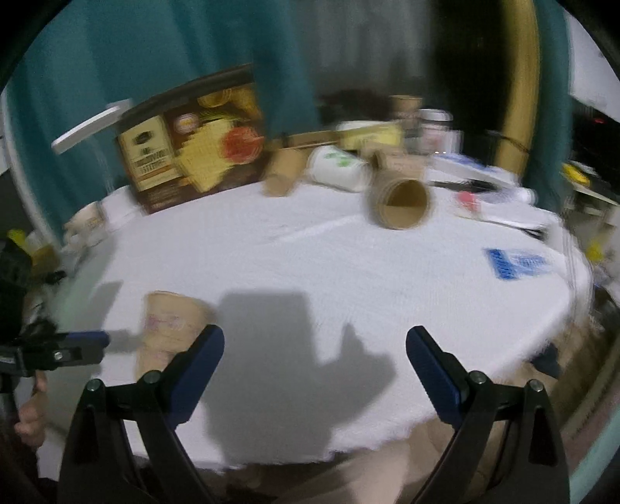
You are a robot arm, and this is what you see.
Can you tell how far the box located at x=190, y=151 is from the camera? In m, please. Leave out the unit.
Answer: 0.409
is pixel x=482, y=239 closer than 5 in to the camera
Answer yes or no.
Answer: No.
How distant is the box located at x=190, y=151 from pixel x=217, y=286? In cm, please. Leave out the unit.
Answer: 32.0
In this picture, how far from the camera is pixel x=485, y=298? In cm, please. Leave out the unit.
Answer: 20.8
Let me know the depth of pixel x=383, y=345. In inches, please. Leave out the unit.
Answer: 7.8
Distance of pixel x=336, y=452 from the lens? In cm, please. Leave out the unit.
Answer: 13.7
